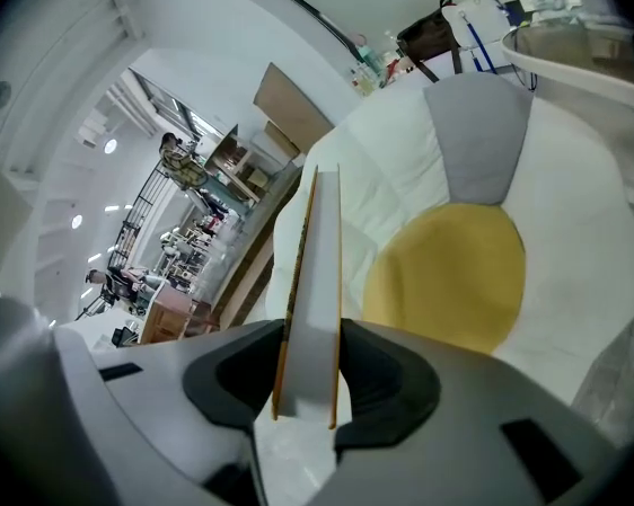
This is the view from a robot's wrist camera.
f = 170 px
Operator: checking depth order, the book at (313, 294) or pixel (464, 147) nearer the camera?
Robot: The book at (313, 294).
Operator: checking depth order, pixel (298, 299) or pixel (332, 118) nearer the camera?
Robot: Pixel (298, 299).
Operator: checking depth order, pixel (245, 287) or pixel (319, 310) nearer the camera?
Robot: Pixel (319, 310).
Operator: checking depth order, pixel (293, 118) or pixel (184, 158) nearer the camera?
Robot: Pixel (293, 118).
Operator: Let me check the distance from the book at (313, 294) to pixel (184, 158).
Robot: 2538 millimeters.
